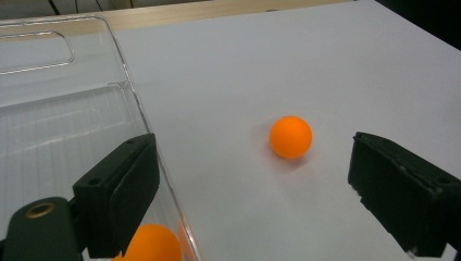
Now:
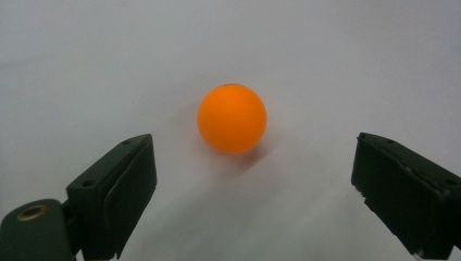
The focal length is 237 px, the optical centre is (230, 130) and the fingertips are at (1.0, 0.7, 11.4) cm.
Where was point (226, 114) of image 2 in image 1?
[289, 132]
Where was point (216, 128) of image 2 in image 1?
[280, 141]
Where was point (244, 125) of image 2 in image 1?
[299, 140]
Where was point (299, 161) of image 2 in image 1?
[328, 169]
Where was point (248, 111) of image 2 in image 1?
[301, 132]
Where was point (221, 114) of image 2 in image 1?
[286, 132]
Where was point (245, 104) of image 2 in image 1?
[299, 128]
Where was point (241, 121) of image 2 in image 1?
[298, 137]
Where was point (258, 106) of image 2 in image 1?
[307, 130]
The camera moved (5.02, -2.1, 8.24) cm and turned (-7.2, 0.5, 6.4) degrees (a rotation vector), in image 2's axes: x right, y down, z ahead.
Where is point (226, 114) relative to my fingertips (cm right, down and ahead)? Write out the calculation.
Same point in image 1: (289, 132)
Lens distortion: small
With the camera's turn undone = (289, 132) rotated by (7.2, -0.5, -6.4) degrees = (285, 96)
Parallax in x = 285 - 226 = 59 px
Pixels from centre = 285 - 230 = 55 px
Depth = (focal length × move right - pixels from centre × move ahead) / parallax = (237 × 5.02 - 55 × 8.24) / 59 = (1189.74 - 453.2) / 59 = 736.54 / 59 = 12.5 cm
Right of the camera = (x - centre x) × depth / focal length = (226 - 230) × 12.5 / 237 = -0.2 cm
Down from the camera = (y - centre y) × depth / focal length = (114 - 130) × 12.5 / 237 = -0.8 cm
From the fingertips = (right, down, depth) - fingertips = (-0.2, -0.8, 12.5) - (1.0, 0.7, 11.4) = (-1.2, -1.5, 1.1) cm
Is that point where the fingertips would close? no
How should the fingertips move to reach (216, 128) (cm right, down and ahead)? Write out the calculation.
Same point in image 1: (280, 141)
Lens distortion: small
With the camera's turn undone = (280, 141) rotated by (7.2, -0.5, -6.4) degrees = (277, 106)
Parallax in x = 277 - 216 = 61 px
Pixels from centre = 277 - 230 = 47 px
Depth = (focal length × move right - pixels from centre × move ahead) / parallax = (237 × 5.02 - 47 × 8.24) / 61 = (1189.74 - 387.28) / 61 = 802.46 / 61 = 13.2 cm
Right of the camera = (x - centre x) × depth / focal length = (216 - 230) × 13.2 / 237 = -0.8 cm
Down from the camera = (y - centre y) × depth / focal length = (128 - 130) × 13.2 / 237 = -0.1 cm
From the fingertips = (right, down, depth) - fingertips = (-0.8, -0.1, 13.2) - (1.0, 0.7, 11.4) = (-1.8, -0.8, 1.8) cm
Is that point where the fingertips would close? no
